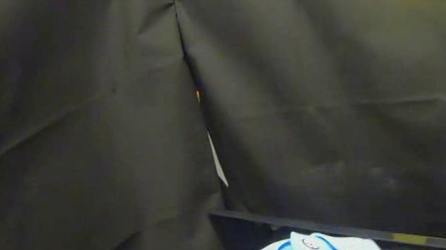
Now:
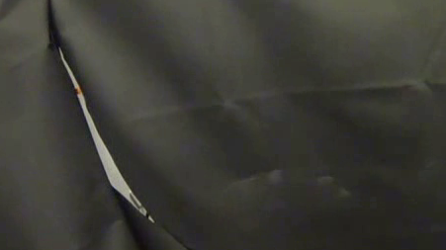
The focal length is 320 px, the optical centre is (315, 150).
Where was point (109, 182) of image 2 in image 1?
[213, 164]
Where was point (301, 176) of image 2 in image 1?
[360, 165]
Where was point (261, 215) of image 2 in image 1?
[328, 196]
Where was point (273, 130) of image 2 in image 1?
[342, 130]
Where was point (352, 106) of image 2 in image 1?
[398, 113]
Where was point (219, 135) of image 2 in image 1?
[302, 132]
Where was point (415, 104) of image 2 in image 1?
[443, 112]
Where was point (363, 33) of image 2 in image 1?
[405, 61]
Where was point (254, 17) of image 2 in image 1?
[331, 49]
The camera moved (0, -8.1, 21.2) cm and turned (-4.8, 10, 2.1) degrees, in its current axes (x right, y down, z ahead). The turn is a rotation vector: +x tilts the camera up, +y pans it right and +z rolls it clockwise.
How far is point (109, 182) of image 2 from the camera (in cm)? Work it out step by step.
Same point in image 1: (213, 164)
Lens distortion: too large to triangulate
Estimated depth ≈ 53.0 cm
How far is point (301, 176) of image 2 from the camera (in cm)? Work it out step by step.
Same point in image 1: (360, 165)
Lens distortion: small
Without the rotation = (360, 165) rotated by (4.8, -10, -2.1) degrees = (304, 137)
Parallax in y = 137 - 176 = -39 px
Pixels from centre = 137 - 150 = -13 px
Depth = (focal length * move down - pixels from centre * move ahead) / parallax = (320 * (-8.1) - (-13) * 21.2) / (-39) = (-2592 - (-275.6)) / (-39) = -2316.4 / (-39) = 59.4 cm
